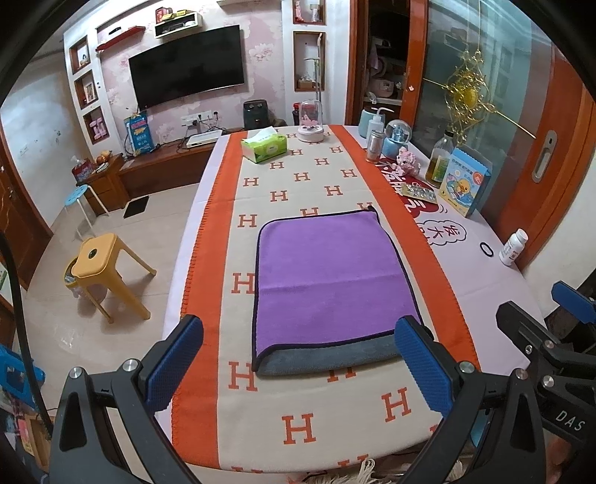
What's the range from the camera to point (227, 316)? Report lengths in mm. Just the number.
374
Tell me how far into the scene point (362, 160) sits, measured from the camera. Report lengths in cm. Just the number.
73.4
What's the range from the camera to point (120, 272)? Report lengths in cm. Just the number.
133.8
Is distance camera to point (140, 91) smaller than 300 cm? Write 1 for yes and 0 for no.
1
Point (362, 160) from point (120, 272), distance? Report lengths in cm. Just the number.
172.4
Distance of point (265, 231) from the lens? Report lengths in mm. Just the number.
500
